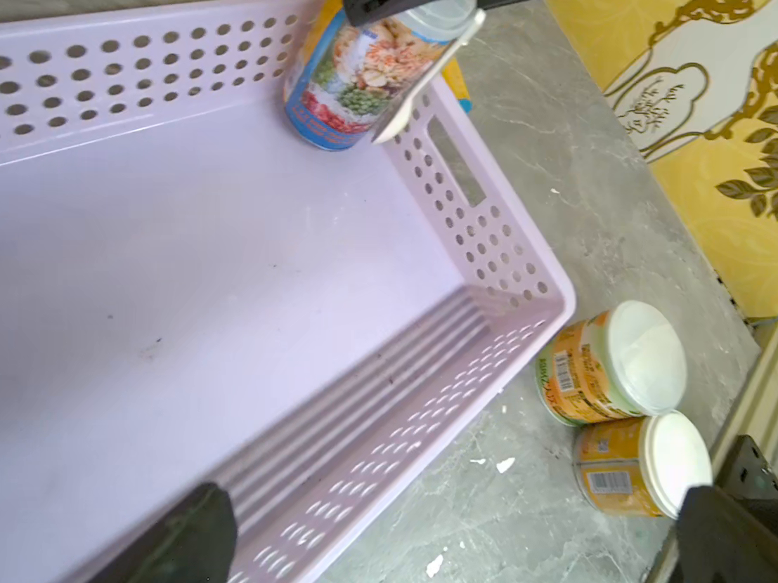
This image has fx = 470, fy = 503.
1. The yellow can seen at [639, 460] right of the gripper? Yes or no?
Yes.
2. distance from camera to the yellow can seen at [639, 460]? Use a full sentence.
The estimated depth of the yellow can seen at [639, 460] from the camera is 32.2 cm.
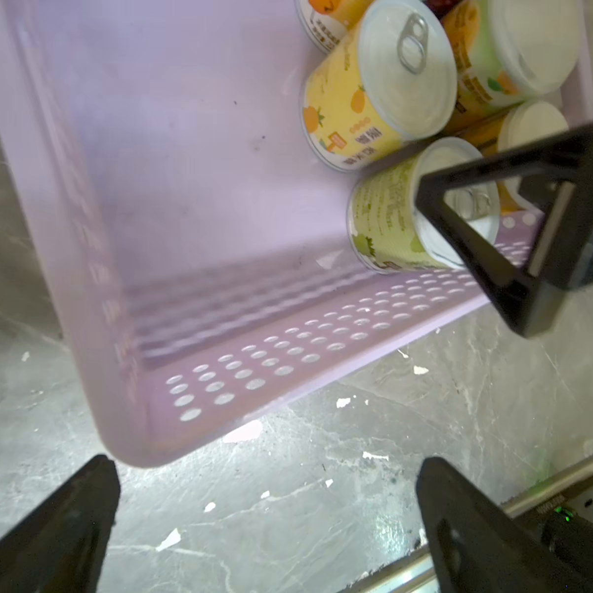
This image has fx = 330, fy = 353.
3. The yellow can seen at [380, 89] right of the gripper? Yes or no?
Yes.
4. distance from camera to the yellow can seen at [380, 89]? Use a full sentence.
The estimated depth of the yellow can seen at [380, 89] from the camera is 18.1 cm.
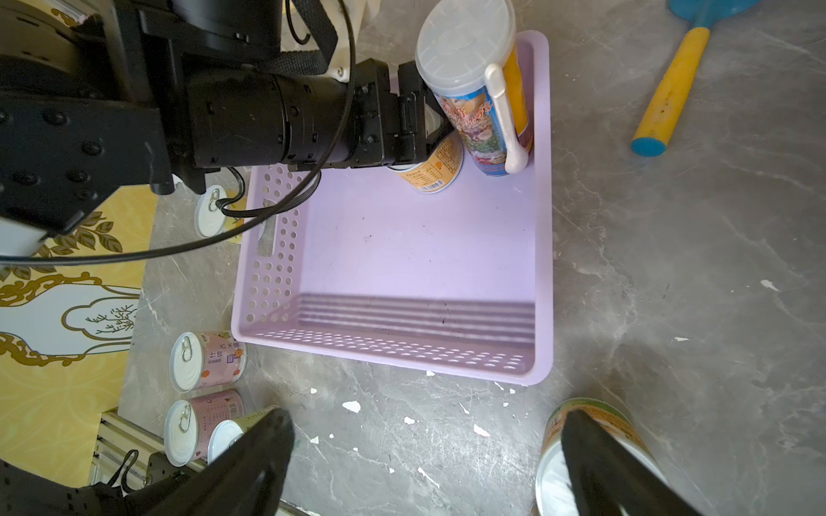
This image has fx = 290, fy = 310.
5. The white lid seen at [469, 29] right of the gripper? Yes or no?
Yes.
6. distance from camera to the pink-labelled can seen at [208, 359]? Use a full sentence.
The estimated depth of the pink-labelled can seen at [208, 359] from the camera is 39.0 cm.
